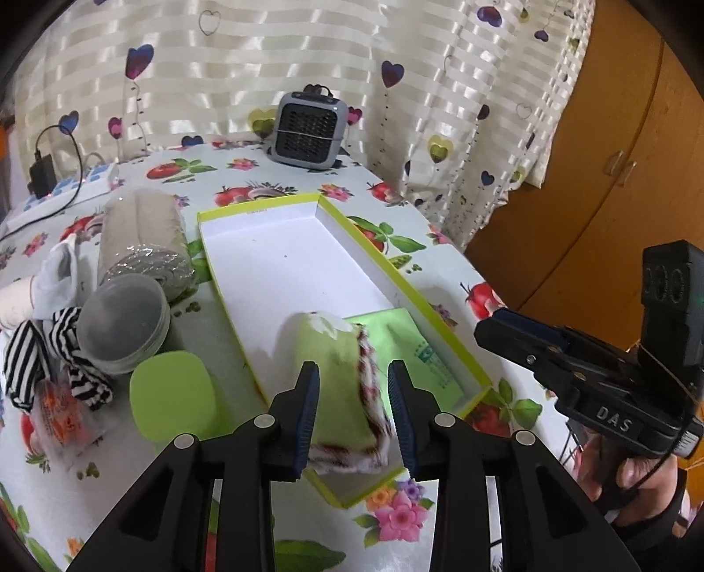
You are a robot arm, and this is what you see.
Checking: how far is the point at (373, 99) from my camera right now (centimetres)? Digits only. 49.1
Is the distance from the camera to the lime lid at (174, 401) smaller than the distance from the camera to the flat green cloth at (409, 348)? yes
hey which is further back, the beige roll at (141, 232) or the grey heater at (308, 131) grey heater
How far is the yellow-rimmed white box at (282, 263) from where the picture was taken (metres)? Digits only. 0.263
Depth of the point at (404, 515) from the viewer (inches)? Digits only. 5.6
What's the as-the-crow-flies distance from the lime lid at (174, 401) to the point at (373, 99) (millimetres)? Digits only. 648
